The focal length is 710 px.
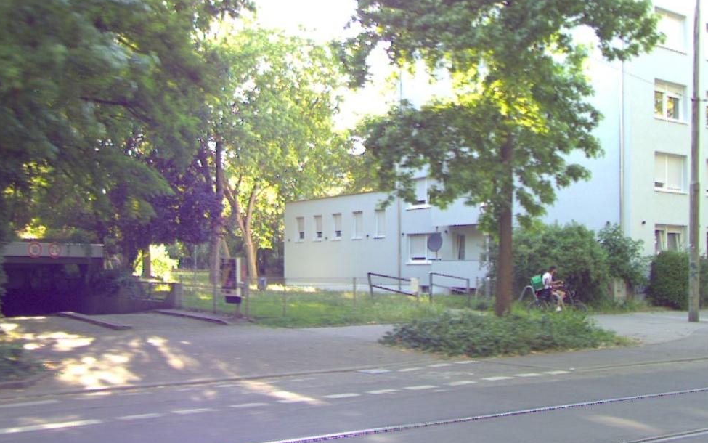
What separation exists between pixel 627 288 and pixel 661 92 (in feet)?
28.1

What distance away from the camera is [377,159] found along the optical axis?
15.8m

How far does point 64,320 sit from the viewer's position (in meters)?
17.4

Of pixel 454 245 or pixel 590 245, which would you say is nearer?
pixel 590 245

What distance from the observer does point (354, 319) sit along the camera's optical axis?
1905 centimetres

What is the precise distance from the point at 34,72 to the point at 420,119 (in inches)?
347

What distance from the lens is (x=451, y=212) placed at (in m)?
35.0

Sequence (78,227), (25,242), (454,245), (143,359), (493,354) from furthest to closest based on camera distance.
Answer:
(454,245)
(78,227)
(25,242)
(493,354)
(143,359)

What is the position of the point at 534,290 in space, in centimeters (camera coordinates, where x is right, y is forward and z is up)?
(543, 2323, -206)

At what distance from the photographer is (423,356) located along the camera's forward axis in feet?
43.9

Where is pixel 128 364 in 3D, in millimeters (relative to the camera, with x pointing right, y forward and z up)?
(-3602, 10948, -2202)

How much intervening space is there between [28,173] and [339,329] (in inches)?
307

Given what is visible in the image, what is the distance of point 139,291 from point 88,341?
12.2m

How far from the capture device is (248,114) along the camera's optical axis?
4008cm

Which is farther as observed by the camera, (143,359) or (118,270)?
(118,270)

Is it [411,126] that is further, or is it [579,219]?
[579,219]

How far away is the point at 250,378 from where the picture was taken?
1029cm

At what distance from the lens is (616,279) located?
1129 inches

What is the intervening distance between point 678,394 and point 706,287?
23.7m

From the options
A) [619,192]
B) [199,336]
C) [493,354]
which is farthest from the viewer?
[619,192]

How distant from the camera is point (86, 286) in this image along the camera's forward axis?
28.7 metres

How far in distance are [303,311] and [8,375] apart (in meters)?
10.6

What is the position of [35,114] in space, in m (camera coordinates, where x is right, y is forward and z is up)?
(-4.65, 9.93, 1.52)
